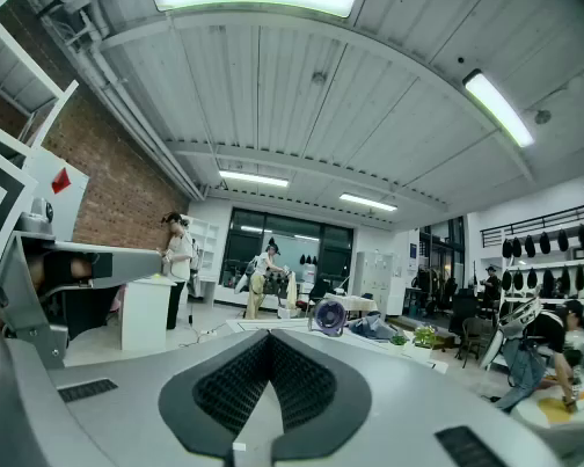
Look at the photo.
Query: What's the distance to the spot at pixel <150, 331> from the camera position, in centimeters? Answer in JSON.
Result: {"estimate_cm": 130.1}
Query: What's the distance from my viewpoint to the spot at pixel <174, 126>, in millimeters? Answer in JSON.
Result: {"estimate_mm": 2151}
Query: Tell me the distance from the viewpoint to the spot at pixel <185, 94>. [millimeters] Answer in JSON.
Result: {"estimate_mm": 1606}
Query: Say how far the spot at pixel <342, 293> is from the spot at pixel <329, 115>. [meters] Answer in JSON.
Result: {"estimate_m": 2.935}
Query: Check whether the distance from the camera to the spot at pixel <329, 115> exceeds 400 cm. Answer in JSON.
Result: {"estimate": false}
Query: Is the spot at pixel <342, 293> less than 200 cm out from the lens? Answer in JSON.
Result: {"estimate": false}
